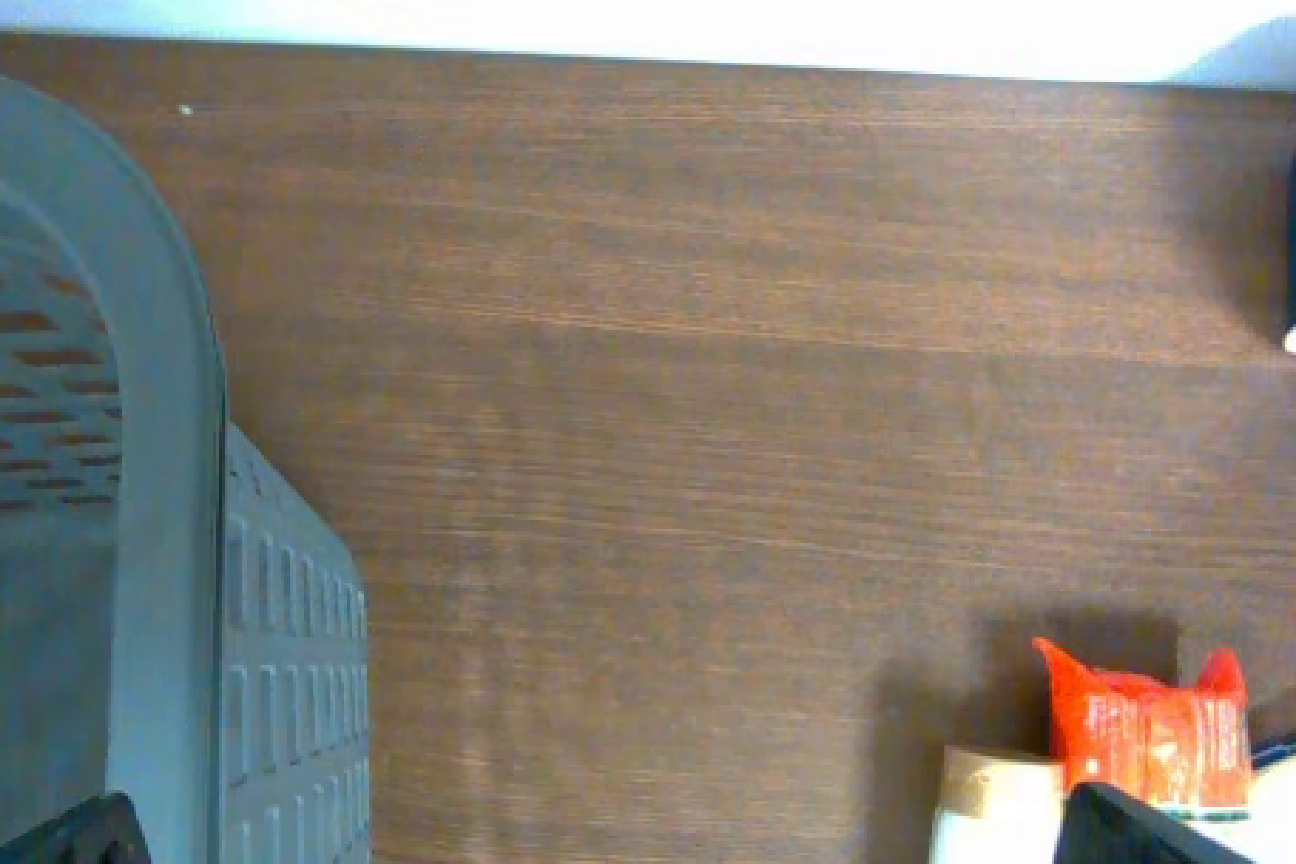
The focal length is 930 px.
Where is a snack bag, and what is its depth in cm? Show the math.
Pixel: (1152, 737)
Opposite edges: (1053, 725), (1246, 736)
Apparent span = √((1246 - 1053)² + (736 - 725)²) = 193 px
Real span ≈ 7.6 cm
Depth = focal length · real span / apparent span = 930 · 7.6 / 193 = 36.6 cm
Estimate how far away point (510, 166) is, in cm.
47.1
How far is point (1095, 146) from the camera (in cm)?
46.6
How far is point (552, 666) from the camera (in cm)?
42.9
